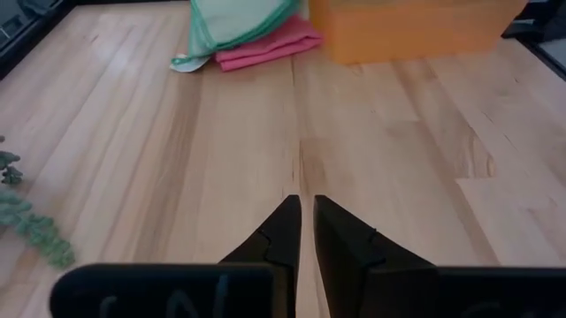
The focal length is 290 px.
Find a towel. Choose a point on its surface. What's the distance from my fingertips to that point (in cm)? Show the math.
Where the fingertips would meet: pixel (311, 212), depth ≈ 11.0 cm
Towel: pixel (295, 38), depth ≈ 38.6 cm
Forward = object depth − fingertip depth = 38.6 − 11.0 = 27.6 cm
Right of the fingertips ≈ 0.4 cm
Down from the fingertips ≈ -18.6 cm
Total distance = √(forward² + right² + down²) = √(27.6² + 0.4² + (-18.6)²) = 33.3 cm
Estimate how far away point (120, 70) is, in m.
0.38
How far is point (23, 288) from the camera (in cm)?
20.6
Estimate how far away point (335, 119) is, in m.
0.31
